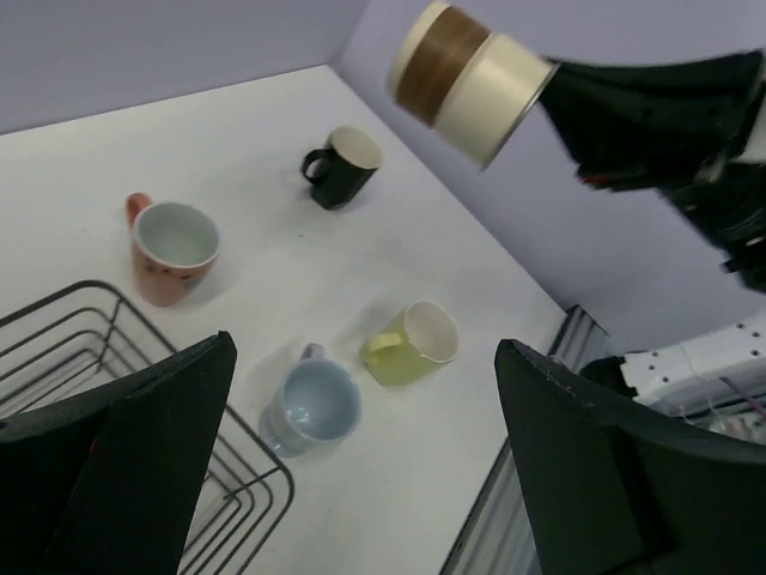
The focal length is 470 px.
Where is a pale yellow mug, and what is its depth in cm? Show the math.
Position in the image: (419, 342)
Edges: (376, 378), (449, 316)
Span in the image = √((449 - 376)² + (378 - 316)²) = 96 px
Physical span ≈ 12.2 cm
Distance from the camera = focal length × physical span / span in the image = 470 × 12.2 / 96 = 59.7 cm
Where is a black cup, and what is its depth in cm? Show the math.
Position in the image: (350, 158)
Edges: (311, 195), (369, 136)
Span in the image = √((369 - 311)² + (195 - 136)²) = 83 px
Physical span ≈ 12.3 cm
Distance from the camera = focal length × physical span / span in the image = 470 × 12.3 / 83 = 69.7 cm
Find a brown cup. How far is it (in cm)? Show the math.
Position in the image: (176, 242)
Edges: (170, 202), (182, 298)
Span in the image = √((182 - 170)² + (298 - 202)²) = 97 px
Physical span ≈ 10.0 cm
Distance from the camera = focal length × physical span / span in the image = 470 × 10.0 / 97 = 48.5 cm
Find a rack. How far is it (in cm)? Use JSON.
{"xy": [80, 338], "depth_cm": 45.9}
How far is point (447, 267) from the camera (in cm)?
81.1
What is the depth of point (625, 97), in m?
0.282
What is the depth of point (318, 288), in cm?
64.4
